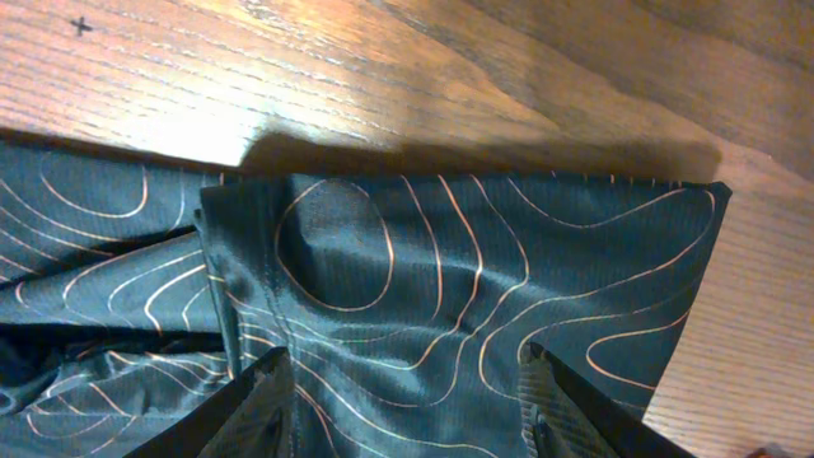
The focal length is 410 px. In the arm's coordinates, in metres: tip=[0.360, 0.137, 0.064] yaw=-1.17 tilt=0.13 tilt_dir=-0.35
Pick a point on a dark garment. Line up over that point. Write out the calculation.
Dark garment: pixel (400, 275)
Going straight down, the gripper lands at: (390, 279)
Gap right in the image ~ 0.004 m
Gap up in the image ~ 0.001 m
Image right, in the arm's axes = (cos(yaw), sin(yaw)) = (cos(-1.17), sin(-1.17)) = (0.390, -0.921)
Image up, in the arm's axes = (-sin(yaw), cos(yaw)) = (0.921, 0.390)
Move = gap right * image right + gap up * image up = 0.004 * (0.390, -0.921) + 0.001 * (0.921, 0.390) = (0.002, -0.003) m
New position = tip + move = (0.360, 0.137) + (0.002, -0.003) = (0.362, 0.134) m
Distance to move = sqrt(0.002**2 + (-0.003)**2) = 0.004 m
Lined up before moving (within 0.02 m)? 0.004 < 0.02, so yes
